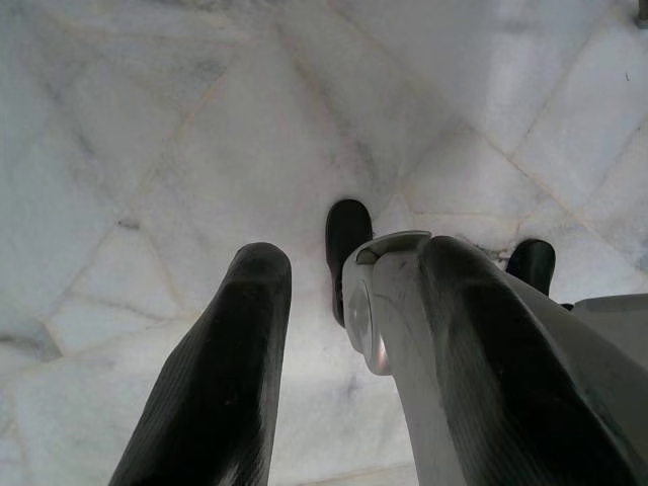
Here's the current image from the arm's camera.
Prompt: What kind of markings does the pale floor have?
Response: It has grey, marble-like veins and thin tan lines between irregular slabs.

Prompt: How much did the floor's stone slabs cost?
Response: The photo can't tell us what the stone slabs cost.

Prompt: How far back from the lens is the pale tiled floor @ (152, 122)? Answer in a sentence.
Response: It's about 0.589 metres away.

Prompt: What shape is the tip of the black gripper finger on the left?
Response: Rounded

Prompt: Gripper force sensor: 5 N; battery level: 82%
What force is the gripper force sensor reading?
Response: The gripper force sensor is reading 5 N.

